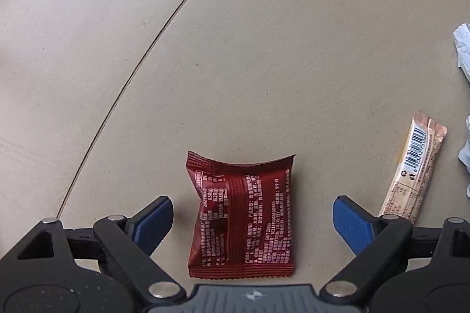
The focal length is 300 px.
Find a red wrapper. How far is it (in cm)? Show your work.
Position in the image: (241, 218)
Endpoints: (197, 215), (291, 215)
Apparent size = 291 - 197 = 94 px
Real size ≈ 4.9 cm
Distance from the camera = focal length * real size / apparent size = 300 * 4.9 / 94 = 15.6 cm
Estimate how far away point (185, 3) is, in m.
0.18
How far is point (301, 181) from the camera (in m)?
0.16
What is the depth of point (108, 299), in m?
0.05
